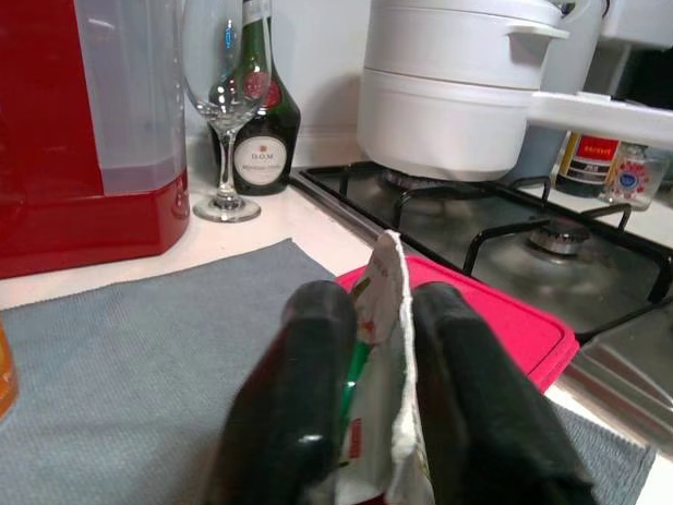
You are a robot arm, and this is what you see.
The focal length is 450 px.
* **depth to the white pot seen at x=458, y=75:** 389 mm
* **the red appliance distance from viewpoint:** 273 mm
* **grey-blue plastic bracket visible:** No
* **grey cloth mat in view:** Yes
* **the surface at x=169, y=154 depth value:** 341 mm
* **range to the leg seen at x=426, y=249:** No leg in this image
